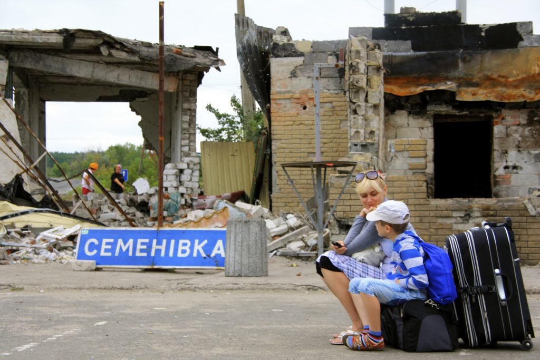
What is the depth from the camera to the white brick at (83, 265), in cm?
968.8
